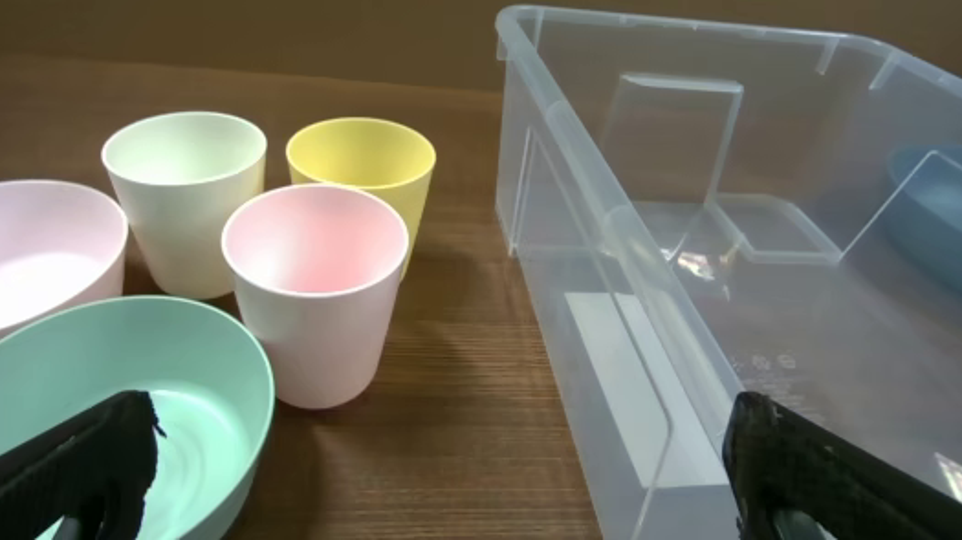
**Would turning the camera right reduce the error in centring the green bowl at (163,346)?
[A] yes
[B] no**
[B] no

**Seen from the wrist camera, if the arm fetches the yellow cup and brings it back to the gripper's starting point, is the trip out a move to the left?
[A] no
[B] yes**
[B] yes

